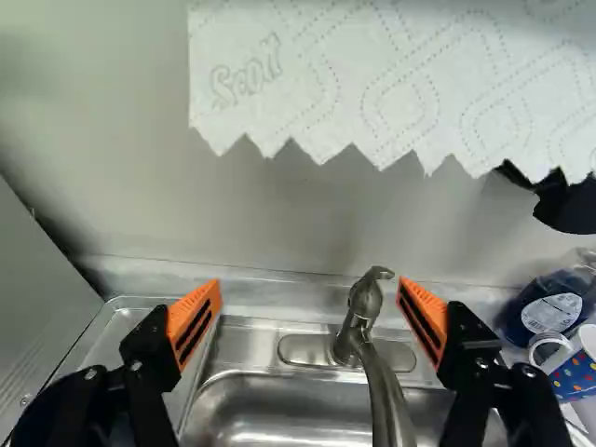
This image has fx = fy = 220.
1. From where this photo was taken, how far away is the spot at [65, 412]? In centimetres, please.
Around 8.4 centimetres.
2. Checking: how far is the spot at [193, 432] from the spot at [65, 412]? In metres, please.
Close to 0.353 metres.
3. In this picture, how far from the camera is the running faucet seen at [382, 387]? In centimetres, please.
Approximately 21.0 centimetres.
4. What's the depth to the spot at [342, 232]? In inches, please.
That's 14.9 inches.
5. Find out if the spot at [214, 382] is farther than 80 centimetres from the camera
No
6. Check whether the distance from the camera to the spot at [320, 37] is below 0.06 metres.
No
